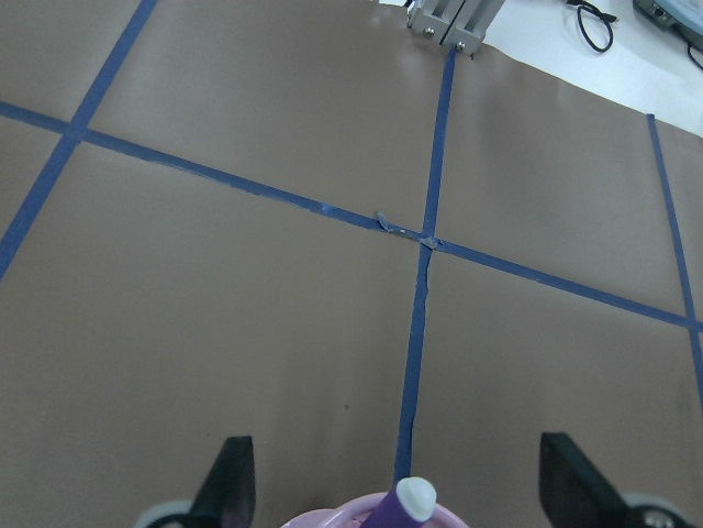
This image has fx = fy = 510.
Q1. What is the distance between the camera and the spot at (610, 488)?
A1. 11.5 centimetres.

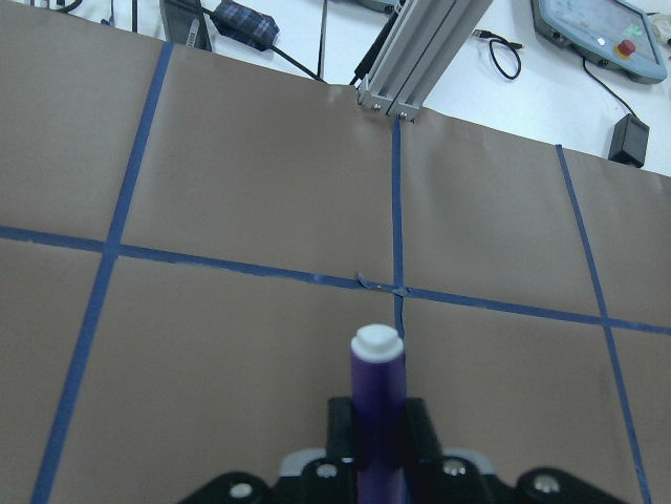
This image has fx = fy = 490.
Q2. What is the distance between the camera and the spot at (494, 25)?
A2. 84.4 centimetres.

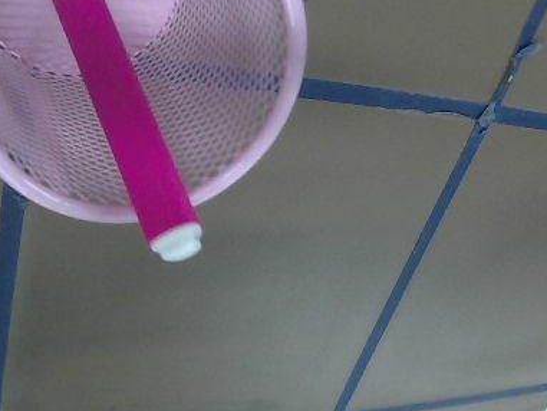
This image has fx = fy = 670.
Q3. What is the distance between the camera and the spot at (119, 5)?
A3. 24.9 centimetres.

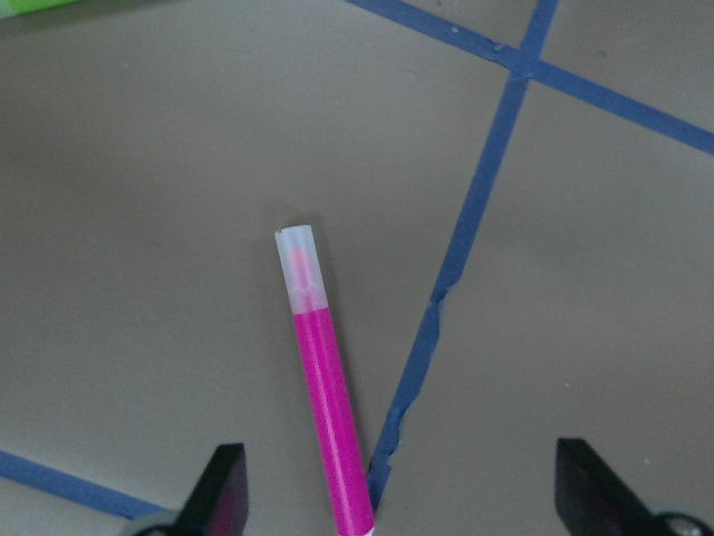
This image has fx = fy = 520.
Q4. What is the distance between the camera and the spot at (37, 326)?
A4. 21.3 centimetres.

